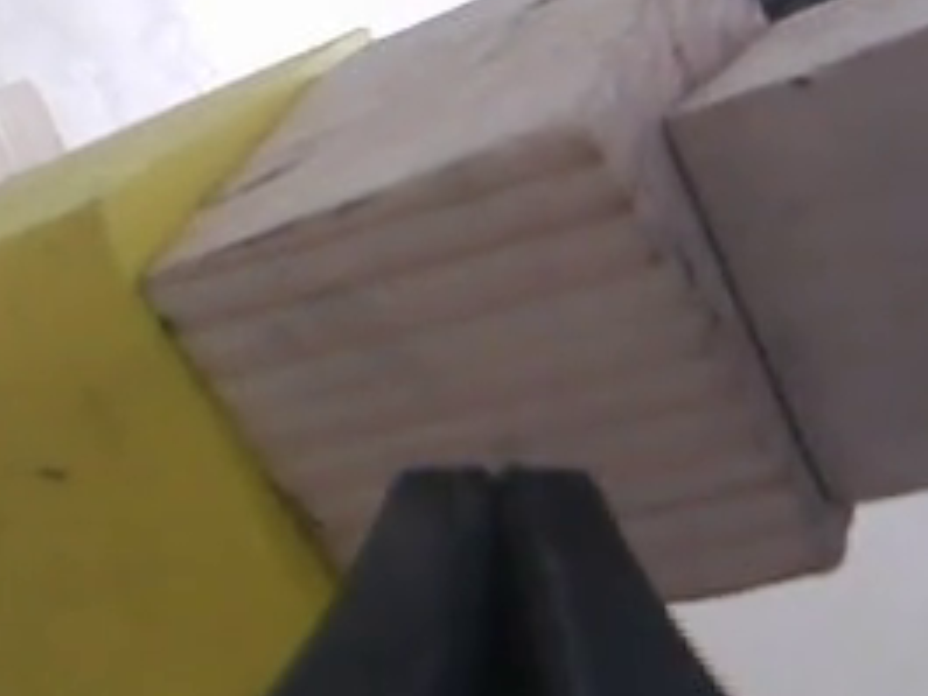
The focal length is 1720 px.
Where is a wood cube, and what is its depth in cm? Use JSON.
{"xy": [453, 267], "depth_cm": 15.3}
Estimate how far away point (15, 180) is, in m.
0.227
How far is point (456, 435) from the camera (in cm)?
16.2
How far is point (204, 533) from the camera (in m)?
0.172
